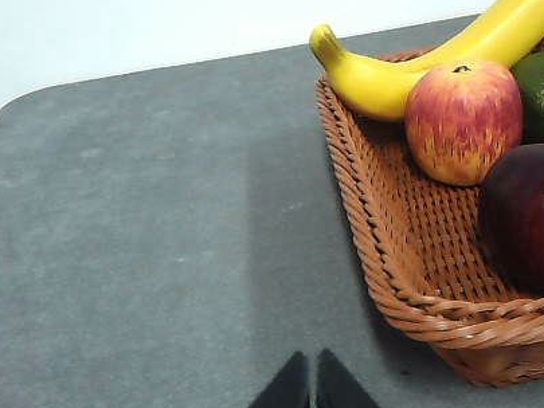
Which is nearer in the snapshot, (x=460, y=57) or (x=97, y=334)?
(x=97, y=334)

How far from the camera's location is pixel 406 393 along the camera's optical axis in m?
0.257

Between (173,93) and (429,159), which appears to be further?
(173,93)

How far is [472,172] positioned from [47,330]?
255 millimetres

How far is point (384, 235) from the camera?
25.1 centimetres

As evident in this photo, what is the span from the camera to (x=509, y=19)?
0.396 m

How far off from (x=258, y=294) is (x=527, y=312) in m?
0.163

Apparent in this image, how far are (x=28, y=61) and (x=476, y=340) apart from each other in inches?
25.22

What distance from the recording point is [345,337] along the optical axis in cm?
29.2

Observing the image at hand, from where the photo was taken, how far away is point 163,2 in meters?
0.683

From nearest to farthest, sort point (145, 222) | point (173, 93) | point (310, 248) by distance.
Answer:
point (310, 248) < point (145, 222) < point (173, 93)

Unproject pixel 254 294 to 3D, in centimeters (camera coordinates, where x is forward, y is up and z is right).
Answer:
(33.4, -5.0, -1.0)

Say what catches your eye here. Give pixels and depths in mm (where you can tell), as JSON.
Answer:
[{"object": "red-and-yellow apple", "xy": [464, 121], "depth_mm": 338}, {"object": "banana", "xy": [478, 34], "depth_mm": 402}, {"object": "brown wicker basket", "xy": [411, 248]}]

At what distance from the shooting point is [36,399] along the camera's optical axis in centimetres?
29.6

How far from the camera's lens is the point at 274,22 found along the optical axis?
2.304 ft

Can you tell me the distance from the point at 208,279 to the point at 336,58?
0.521ft

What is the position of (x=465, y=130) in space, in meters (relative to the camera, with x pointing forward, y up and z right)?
(0.339, 0.041, 0.109)

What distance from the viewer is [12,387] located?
30.5 cm
